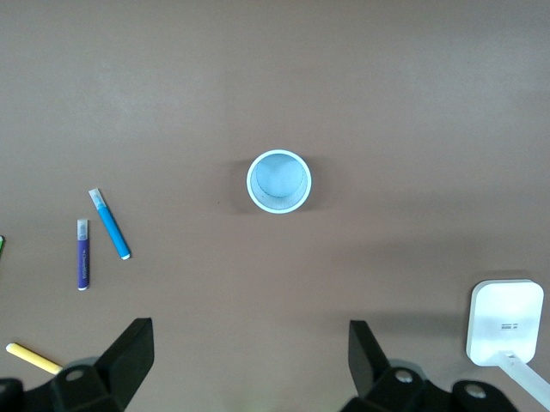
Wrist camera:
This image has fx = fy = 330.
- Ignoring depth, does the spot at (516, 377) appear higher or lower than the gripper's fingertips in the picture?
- In the picture, the spot at (516, 377) appears lower than the gripper's fingertips.
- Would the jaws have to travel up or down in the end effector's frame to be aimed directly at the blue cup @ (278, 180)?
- It's up in the gripper's frame.
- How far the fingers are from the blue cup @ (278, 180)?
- 15.9 inches away.
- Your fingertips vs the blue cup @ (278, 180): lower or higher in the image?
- The fingertips are lower in the image.
